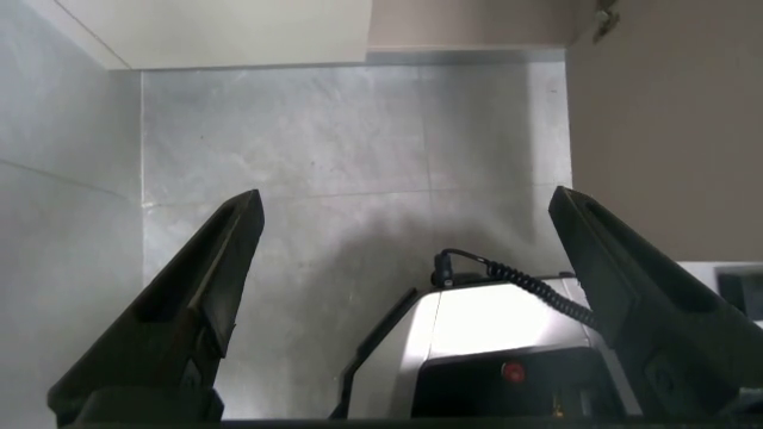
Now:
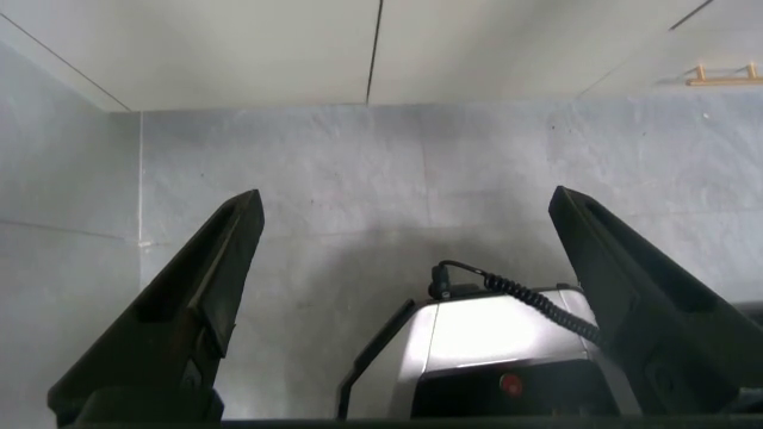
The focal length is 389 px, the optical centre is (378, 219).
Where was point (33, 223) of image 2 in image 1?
[37, 170]
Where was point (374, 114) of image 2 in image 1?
[374, 77]
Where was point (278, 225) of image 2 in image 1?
[279, 187]
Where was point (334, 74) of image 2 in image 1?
[333, 28]
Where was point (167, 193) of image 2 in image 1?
[168, 155]
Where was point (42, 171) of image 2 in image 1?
[43, 119]
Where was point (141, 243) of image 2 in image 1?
[144, 204]
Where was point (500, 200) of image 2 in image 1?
[500, 163]
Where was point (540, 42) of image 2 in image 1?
out of view
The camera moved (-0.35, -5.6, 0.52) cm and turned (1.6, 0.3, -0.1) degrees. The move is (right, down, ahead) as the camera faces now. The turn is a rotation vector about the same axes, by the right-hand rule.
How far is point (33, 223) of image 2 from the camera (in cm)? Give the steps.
Match in image 1: (37, 170)
Lens distortion: small
Without the rotation = (37, 170) rotated by (-1.6, -0.3, 0.1) degrees = (35, 180)
Parallax in y = 180 - 223 = -43 px
Pixels from centre = 180 - 219 = -39 px
Depth = (focal length * move down - pixels from centre * move ahead) / parallax = (389 * (-5.6) - (-39) * 0.52) / (-43) = (-2178.4 - (-20.28)) / (-43) = -2158.12 / (-43) = 50.2 cm
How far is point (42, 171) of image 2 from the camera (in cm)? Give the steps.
Match in image 1: (43, 119)
Lens distortion: small
Without the rotation = (43, 119) rotated by (-1.6, -0.3, 0.1) degrees = (42, 129)
Parallax in y = 129 - 171 = -42 px
Pixels from centre = 129 - 219 = -90 px
Depth = (focal length * move down - pixels from centre * move ahead) / parallax = (389 * (-5.6) - (-90) * 0.52) / (-42) = (-2178.4 - (-46.8)) / (-42) = -2131.6 / (-42) = 50.8 cm
